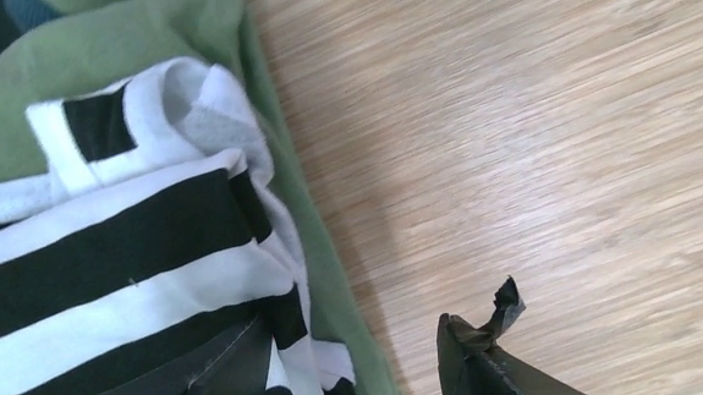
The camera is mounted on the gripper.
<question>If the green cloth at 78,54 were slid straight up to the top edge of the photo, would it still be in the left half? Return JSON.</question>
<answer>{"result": "yes"}</answer>
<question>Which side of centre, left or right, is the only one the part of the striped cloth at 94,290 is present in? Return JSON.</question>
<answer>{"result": "left"}</answer>
